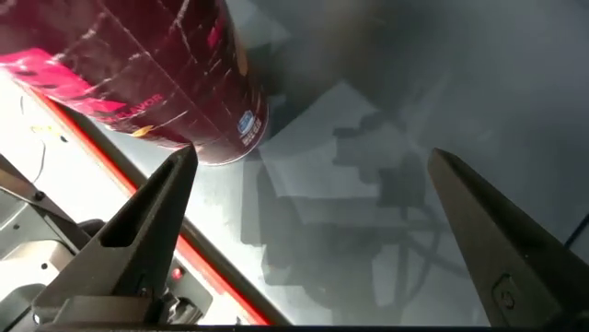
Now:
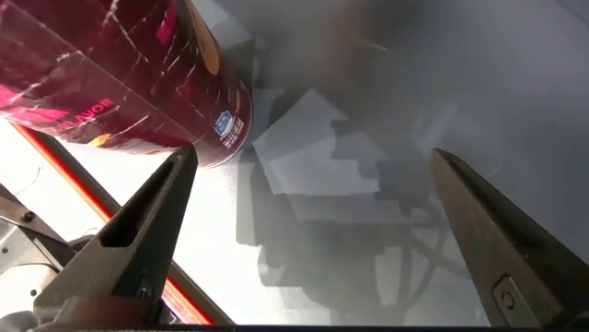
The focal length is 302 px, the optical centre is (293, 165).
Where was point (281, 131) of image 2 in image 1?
[286, 136]
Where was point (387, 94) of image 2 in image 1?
[387, 103]
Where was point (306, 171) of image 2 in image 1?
[310, 175]
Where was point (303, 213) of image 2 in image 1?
[306, 214]
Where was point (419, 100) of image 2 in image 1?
[416, 110]
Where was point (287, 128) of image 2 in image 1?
[292, 133]
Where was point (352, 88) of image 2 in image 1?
[354, 96]
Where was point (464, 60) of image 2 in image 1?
[459, 73]
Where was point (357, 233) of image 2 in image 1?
[357, 234]
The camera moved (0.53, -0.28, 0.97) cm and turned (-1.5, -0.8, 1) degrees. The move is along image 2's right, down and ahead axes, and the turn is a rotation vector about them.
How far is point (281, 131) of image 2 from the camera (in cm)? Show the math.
In image 1: (286, 136)
Lens distortion: small
Corrected for the turn = (286, 136) rotated by (1.5, 0.8, -1) degrees = (290, 128)
Shift in x = 290 - 281 = 9 px, too small to triangulate
Estimated depth ≈ 19.1 cm
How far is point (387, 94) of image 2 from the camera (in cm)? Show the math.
In image 1: (387, 103)
Lens distortion: small
Corrected for the turn = (387, 103) rotated by (1.5, 0.8, -1) degrees = (391, 93)
Shift in x = 391 - 387 = 4 px, too small to triangulate
Estimated depth ≈ 20.0 cm
